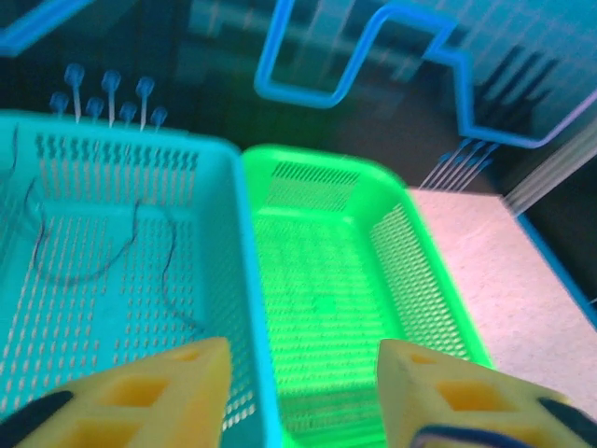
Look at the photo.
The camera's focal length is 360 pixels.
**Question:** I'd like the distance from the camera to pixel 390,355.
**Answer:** about 3.2 in

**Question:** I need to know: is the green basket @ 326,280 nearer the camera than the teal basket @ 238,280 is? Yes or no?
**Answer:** no

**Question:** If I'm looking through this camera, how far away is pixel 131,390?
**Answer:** about 2.8 in

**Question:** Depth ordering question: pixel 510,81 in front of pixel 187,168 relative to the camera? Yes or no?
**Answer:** no

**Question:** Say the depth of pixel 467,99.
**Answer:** about 22.6 in

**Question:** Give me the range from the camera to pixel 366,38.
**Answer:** about 17.8 in

